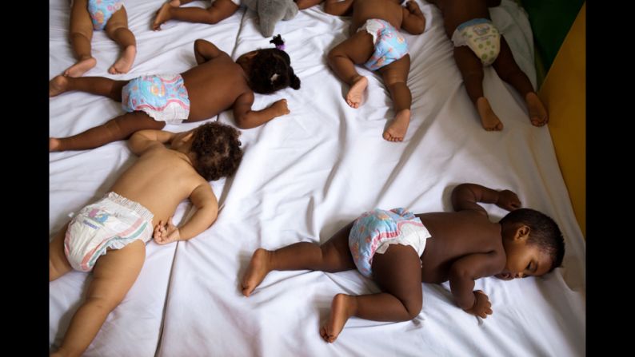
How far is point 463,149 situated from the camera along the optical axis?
1.48 metres

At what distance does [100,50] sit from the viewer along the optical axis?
5.70 feet

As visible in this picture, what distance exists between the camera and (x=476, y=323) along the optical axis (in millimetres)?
1115

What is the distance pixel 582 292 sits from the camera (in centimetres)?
115

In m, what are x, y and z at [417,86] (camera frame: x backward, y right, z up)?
(-1.71, 0.38, 0.35)

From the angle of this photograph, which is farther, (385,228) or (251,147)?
(251,147)

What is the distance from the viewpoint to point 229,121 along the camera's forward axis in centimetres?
157

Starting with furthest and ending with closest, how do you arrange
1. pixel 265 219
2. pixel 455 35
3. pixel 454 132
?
pixel 455 35 → pixel 454 132 → pixel 265 219

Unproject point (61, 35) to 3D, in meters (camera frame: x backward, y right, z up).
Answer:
(-1.77, -1.01, 0.57)

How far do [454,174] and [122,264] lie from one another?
999 millimetres

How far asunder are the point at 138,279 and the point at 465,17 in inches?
62.2

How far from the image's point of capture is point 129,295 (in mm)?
1124

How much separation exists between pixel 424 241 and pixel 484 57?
2.99 ft

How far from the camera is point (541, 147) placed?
148 centimetres

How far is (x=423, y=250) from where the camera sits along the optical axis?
118 centimetres

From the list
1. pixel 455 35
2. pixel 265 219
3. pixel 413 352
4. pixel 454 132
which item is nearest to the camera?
pixel 413 352

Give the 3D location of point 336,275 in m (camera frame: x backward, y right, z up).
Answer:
(-1.21, 0.05, -0.26)

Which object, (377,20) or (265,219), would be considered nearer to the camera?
(265,219)

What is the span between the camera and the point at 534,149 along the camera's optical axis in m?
1.47

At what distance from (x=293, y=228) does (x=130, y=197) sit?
45 centimetres

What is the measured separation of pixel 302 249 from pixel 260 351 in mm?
282

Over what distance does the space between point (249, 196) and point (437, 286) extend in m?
0.60

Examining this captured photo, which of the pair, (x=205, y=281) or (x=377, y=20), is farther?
(x=377, y=20)
